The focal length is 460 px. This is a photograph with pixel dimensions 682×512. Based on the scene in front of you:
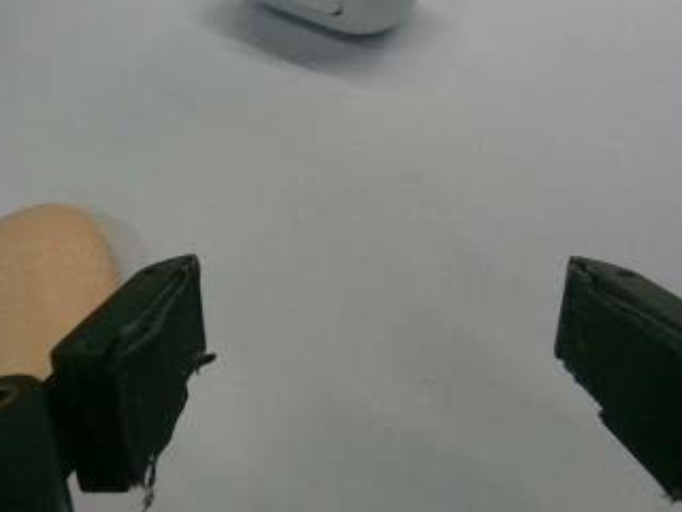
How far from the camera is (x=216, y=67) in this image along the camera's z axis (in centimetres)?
27.8

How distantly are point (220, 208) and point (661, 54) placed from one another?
27.1cm

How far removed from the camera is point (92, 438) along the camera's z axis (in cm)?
6.6

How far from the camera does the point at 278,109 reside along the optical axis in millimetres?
257

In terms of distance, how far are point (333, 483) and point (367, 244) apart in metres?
0.10

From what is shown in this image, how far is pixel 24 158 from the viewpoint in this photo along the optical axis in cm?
24.2

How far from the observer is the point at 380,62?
0.904ft

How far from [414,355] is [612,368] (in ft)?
0.35

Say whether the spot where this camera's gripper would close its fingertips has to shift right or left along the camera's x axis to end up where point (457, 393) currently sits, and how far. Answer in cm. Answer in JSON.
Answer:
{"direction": "right", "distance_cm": 3.5}

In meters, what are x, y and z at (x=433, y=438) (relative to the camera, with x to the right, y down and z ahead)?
(0.033, 0.065, 0.166)

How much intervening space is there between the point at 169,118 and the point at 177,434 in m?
0.17

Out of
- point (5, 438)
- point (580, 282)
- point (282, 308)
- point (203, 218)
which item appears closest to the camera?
point (5, 438)

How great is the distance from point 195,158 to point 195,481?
0.15 meters

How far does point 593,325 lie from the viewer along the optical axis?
0.276 ft

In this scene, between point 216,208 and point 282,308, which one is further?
point 216,208

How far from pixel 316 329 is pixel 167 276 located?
0.11 meters

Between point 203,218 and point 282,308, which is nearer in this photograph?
point 282,308

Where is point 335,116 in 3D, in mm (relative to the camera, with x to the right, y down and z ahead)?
(-3, -76, 253)

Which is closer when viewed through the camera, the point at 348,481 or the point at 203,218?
the point at 348,481

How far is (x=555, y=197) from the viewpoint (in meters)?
0.22

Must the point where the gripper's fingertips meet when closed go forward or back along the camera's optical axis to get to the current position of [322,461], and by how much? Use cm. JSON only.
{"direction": "forward", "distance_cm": 5.0}

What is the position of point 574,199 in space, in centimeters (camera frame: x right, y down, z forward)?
(11.1, -2.7, 22.0)

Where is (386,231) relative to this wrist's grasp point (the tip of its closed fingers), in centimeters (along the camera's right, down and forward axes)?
(1.2, -1.8, 10.0)

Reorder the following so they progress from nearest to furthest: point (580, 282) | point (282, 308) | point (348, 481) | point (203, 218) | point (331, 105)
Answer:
point (580, 282) < point (348, 481) < point (282, 308) < point (203, 218) < point (331, 105)

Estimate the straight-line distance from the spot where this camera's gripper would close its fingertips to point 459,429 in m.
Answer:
0.09

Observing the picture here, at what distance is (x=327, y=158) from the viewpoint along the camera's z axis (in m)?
0.24

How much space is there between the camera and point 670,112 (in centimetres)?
24.8
